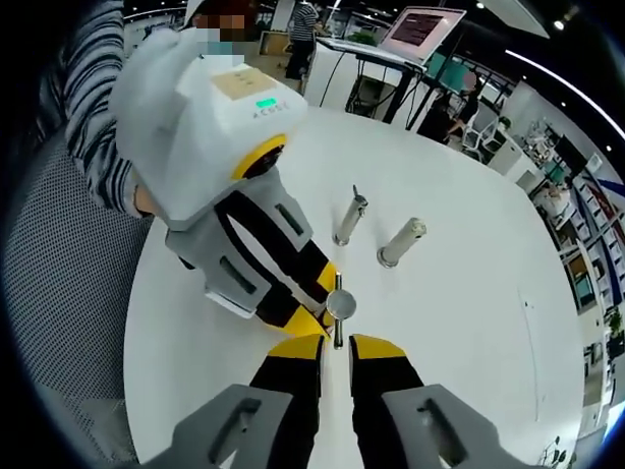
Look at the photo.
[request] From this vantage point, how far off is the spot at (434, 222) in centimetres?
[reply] Approx. 28.8 centimetres
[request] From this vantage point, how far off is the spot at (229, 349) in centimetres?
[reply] Approx. 14.9 centimetres
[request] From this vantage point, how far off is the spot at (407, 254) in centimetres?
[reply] Approx. 24.1 centimetres
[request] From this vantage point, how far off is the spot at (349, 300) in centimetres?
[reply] Approx. 12.8 centimetres
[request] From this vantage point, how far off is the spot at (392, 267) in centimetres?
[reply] Approx. 22.5 centimetres
